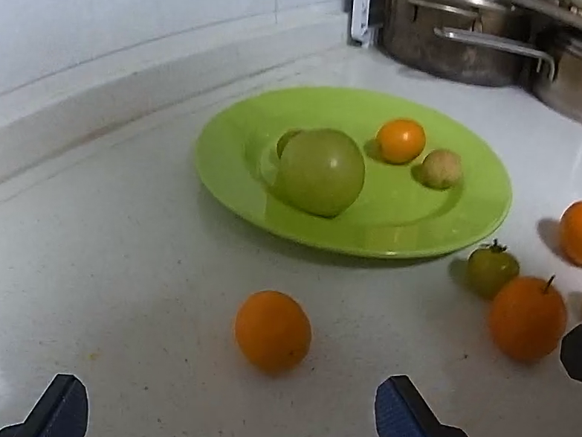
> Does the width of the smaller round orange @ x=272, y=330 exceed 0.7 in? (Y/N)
Y
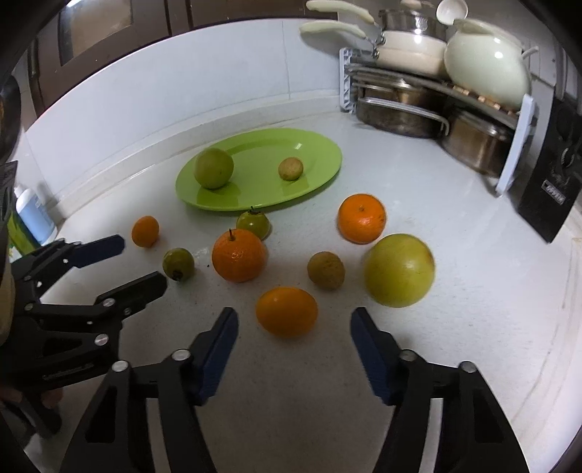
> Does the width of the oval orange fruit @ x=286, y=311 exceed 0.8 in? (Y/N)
Y
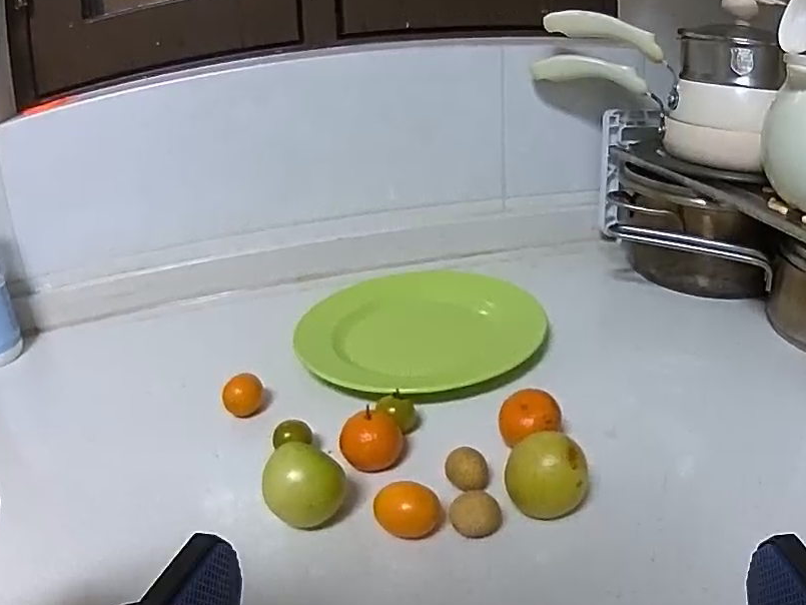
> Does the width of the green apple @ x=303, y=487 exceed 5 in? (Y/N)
N
